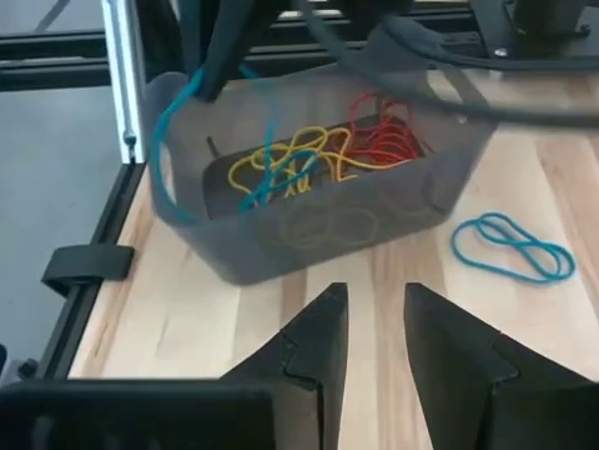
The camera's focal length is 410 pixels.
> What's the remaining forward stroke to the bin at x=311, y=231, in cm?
13.0 cm
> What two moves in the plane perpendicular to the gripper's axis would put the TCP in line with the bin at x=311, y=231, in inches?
1.1 in left, then 1.3 in down
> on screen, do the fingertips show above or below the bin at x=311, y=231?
below
